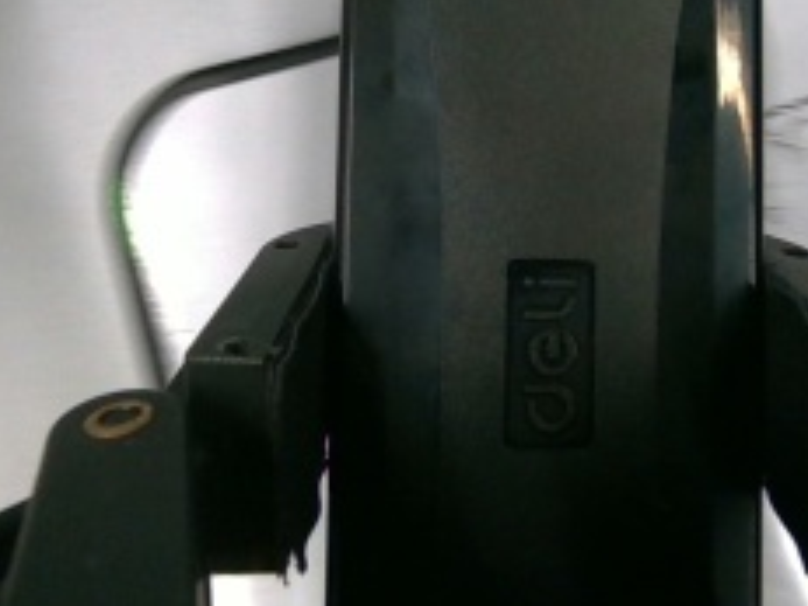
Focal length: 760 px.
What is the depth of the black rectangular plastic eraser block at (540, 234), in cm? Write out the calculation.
Real size ≈ 4.3 cm
Opposite edges: (337, 230), (753, 239)
Size in the image = sqrt((753 - 337)^2 + (239 - 230)^2) = 416 px
Distance = focal length * real size / size in the image = 760 * 4.3 / 416 = 7.9 cm
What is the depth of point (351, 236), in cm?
7.8
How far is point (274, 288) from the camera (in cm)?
7.6
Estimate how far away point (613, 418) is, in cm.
7.6
